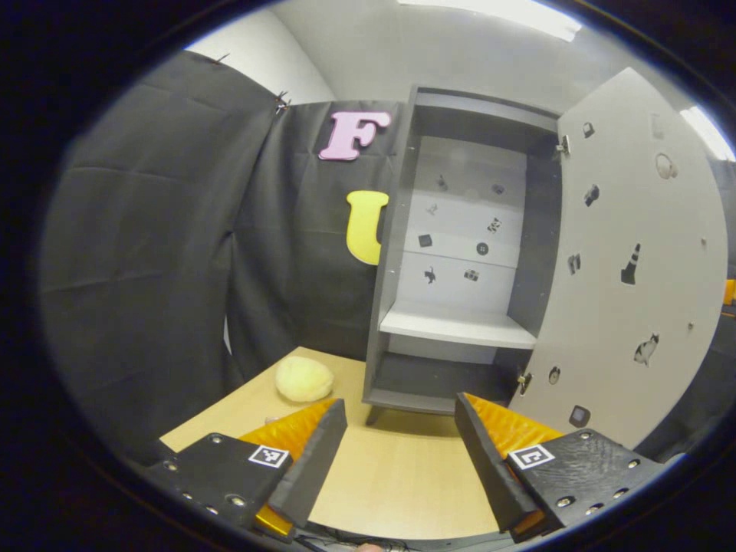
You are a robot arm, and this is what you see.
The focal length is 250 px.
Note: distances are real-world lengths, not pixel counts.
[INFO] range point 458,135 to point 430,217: 32 cm
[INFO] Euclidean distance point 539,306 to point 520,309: 12 cm
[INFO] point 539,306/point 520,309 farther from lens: point 520,309
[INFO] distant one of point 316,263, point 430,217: point 316,263
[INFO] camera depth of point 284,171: 94 cm
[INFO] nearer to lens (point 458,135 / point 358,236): point 458,135
